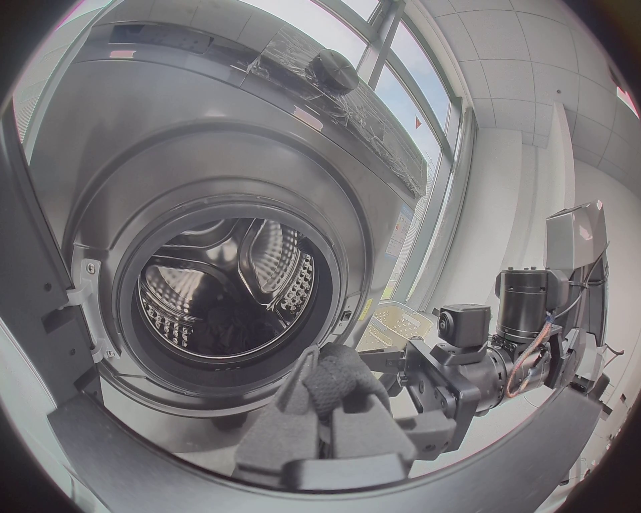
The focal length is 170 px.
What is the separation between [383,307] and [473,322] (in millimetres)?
820

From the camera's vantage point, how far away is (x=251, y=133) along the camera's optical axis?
137 mm

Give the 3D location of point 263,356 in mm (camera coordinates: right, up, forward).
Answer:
(-117, -210, 321)

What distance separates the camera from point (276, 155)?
0.527ft

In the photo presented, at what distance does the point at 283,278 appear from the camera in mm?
580

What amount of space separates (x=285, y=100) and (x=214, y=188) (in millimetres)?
112

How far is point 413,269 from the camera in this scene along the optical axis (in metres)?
1.831

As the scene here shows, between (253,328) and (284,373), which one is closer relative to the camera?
(284,373)

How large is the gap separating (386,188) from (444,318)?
21.6cm

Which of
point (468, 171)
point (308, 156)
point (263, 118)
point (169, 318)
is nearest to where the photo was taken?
point (263, 118)

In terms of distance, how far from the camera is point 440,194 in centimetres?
167.4

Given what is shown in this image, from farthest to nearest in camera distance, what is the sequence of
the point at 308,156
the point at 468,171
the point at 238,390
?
the point at 468,171 → the point at 238,390 → the point at 308,156

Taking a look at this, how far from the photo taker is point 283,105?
13.5 cm

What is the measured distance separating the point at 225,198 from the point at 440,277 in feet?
7.877

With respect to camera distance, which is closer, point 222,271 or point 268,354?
point 268,354

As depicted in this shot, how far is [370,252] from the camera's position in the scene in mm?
298

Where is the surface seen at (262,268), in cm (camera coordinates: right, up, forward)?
(-17.7, -3.8, 52.0)

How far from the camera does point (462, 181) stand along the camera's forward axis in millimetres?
1625

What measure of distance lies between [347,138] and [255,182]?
0.124 m

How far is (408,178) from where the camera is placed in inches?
10.87

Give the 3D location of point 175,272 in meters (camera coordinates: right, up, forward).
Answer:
(-0.379, -0.044, 0.372)

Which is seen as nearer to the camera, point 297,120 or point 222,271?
point 297,120

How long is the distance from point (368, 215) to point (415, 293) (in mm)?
2002
